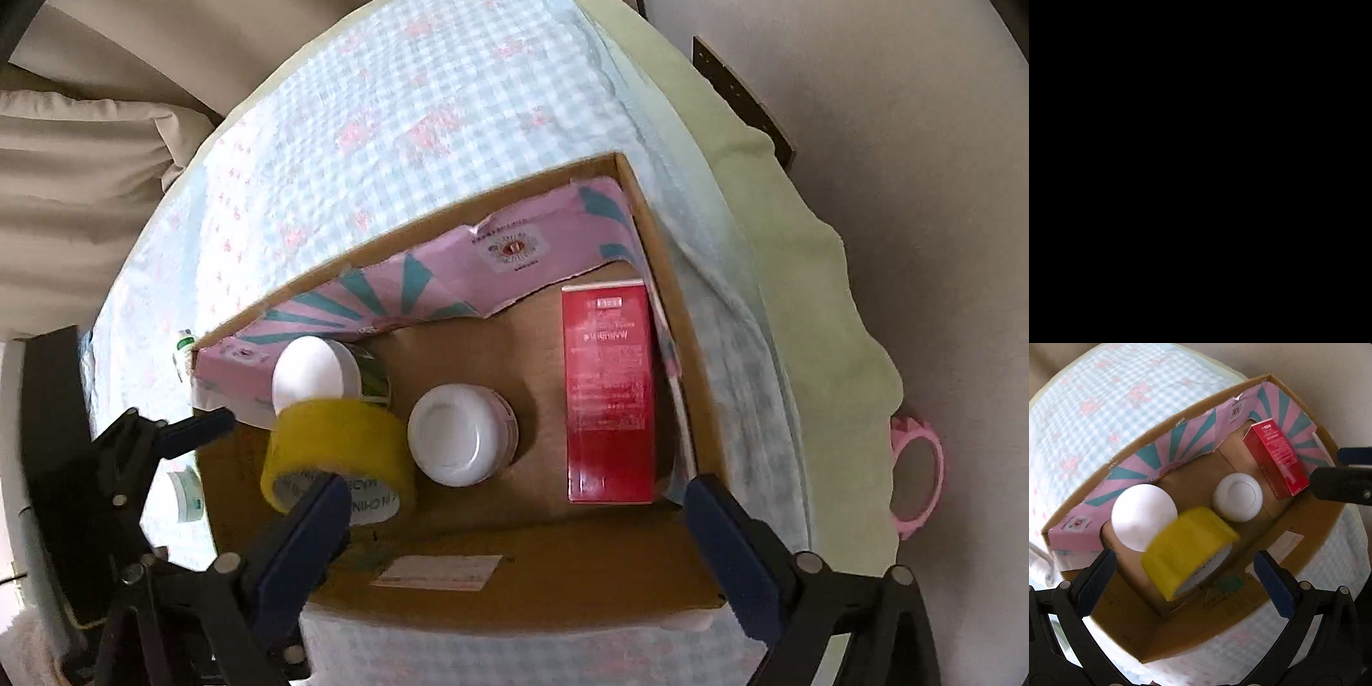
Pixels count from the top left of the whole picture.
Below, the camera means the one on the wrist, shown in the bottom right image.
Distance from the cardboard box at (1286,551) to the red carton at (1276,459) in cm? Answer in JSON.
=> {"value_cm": 10.8}
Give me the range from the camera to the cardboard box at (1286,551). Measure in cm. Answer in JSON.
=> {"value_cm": 13.8}
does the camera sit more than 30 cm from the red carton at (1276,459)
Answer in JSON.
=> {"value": false}
